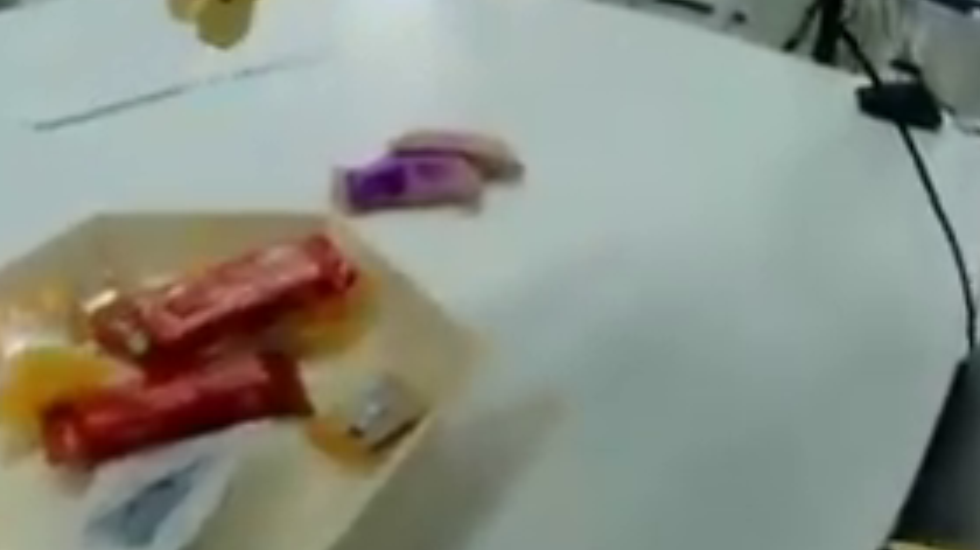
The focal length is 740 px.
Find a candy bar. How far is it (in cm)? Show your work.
Pixel: (414, 176)
Edge pixels: (333, 187), (480, 176)
Apparent span = √((480 − 333)² + (187 − 176)²) = 147 px
True span ≈ 8.3 cm
Depth = focal length × true span / apparent span = 740 × 8.3 / 147 = 41.8 cm
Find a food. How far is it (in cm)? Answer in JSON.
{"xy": [110, 422], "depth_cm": 22.7}
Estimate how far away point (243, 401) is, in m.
0.25
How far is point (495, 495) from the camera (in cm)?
23.5
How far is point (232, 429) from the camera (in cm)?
24.0
